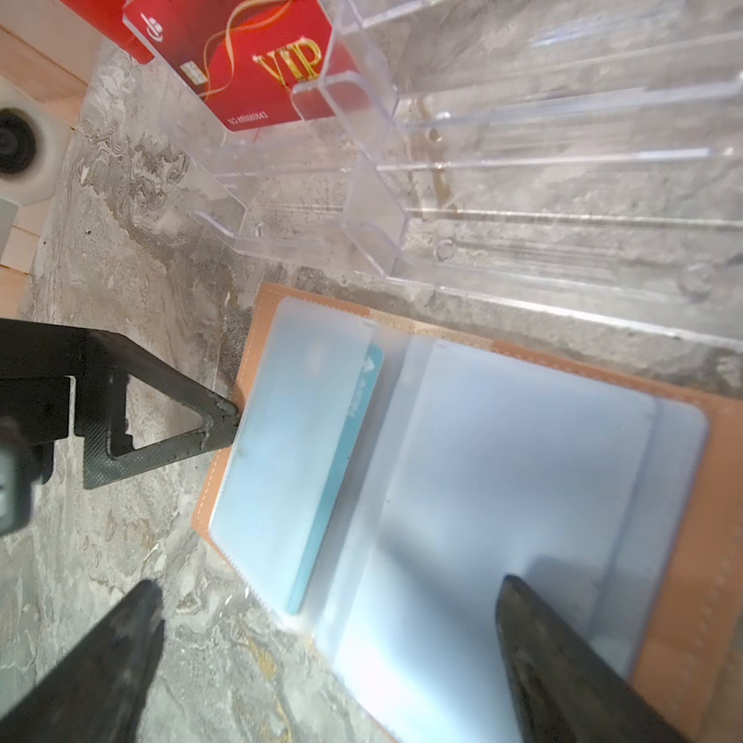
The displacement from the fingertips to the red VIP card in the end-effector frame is 3 cm left, 11 cm up and 10 cm forward.
